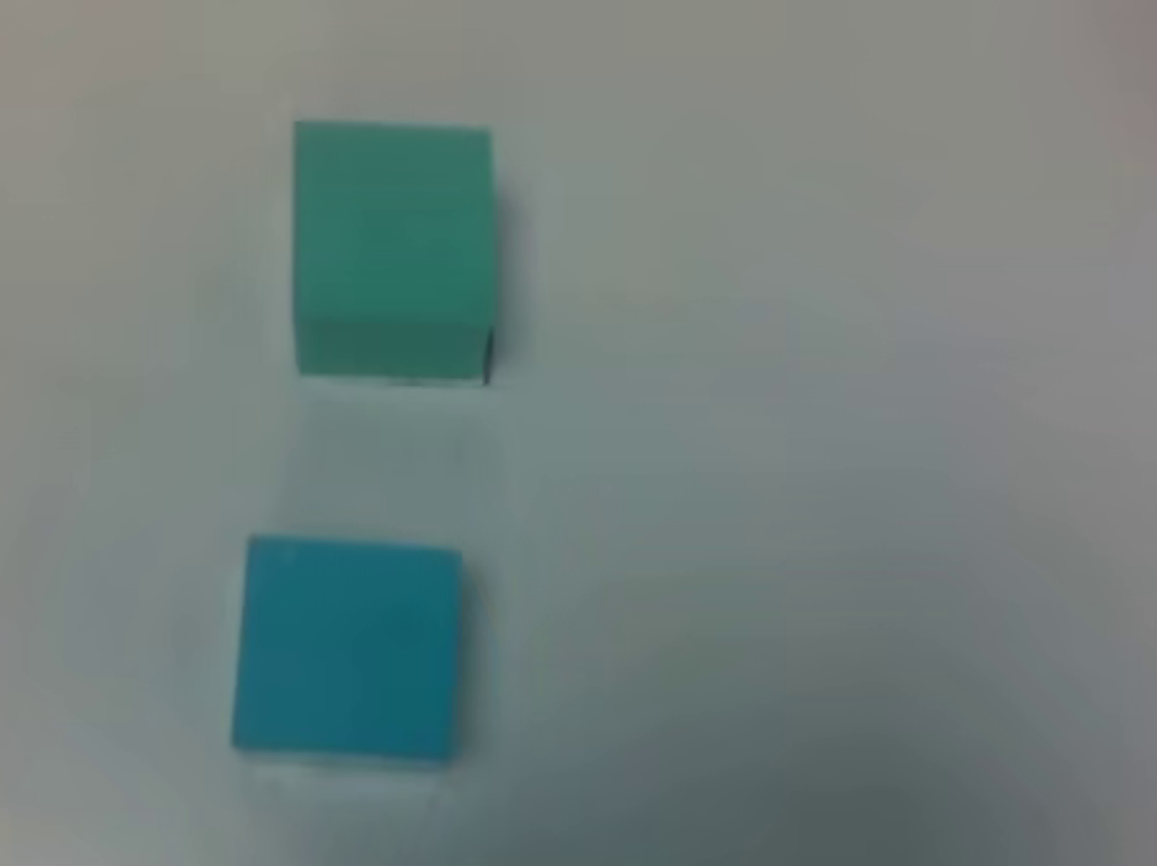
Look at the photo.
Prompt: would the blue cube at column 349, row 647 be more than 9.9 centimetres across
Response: No.

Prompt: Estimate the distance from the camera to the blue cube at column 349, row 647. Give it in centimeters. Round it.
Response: Roughly 28 centimetres.

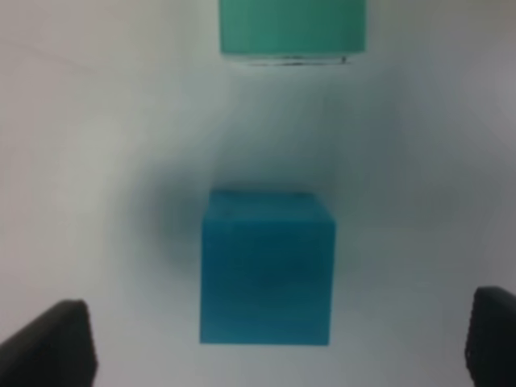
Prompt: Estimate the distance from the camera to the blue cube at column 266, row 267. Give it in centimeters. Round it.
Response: Roughly 14 centimetres.

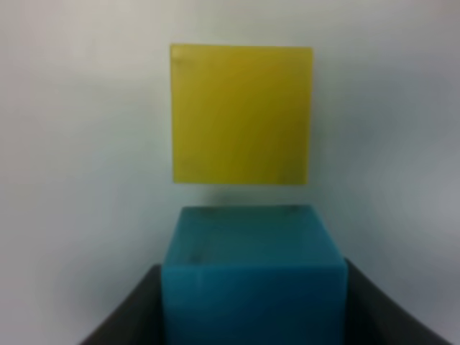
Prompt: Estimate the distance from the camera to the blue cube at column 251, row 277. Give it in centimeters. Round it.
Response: Roughly 11 centimetres.

